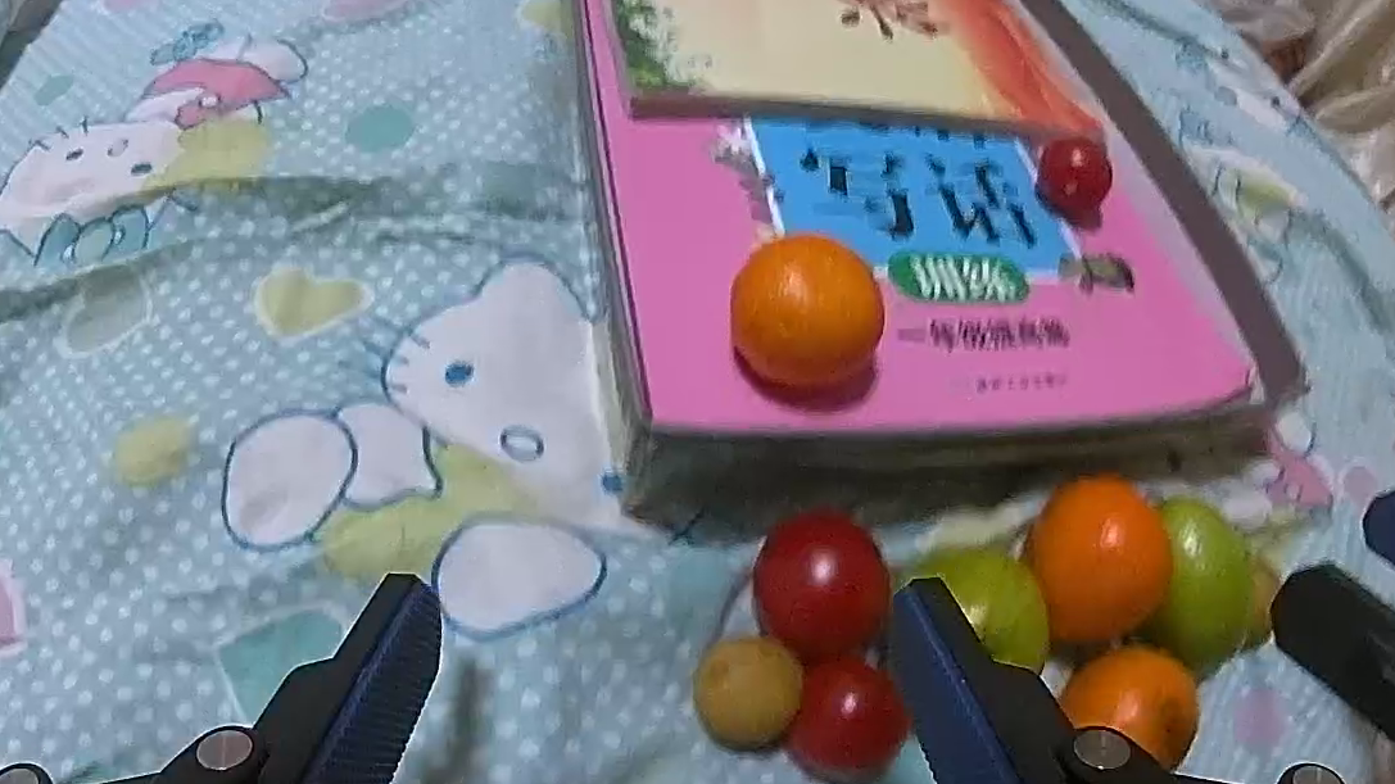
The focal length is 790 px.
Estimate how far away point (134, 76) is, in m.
0.214
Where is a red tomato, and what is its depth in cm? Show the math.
Location: (819, 579)
Endpoints: (805, 513), (837, 655)
Apparent span = √((837 - 805)² + (655 - 513)²) = 146 px
True span ≈ 3.1 cm
Depth = focal length × true span / apparent span = 790 × 3.1 / 146 = 16.8 cm
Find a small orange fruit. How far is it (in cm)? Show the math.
Location: (805, 295)
Endpoints: (807, 234), (807, 390)
Apparent span = 390 - 234 = 156 px
True span ≈ 3.8 cm
Depth = focal length × true span / apparent span = 790 × 3.8 / 156 = 19.2 cm
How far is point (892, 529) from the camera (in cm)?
18.6
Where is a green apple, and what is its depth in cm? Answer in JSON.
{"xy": [991, 584], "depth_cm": 15.6}
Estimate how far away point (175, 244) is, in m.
0.183
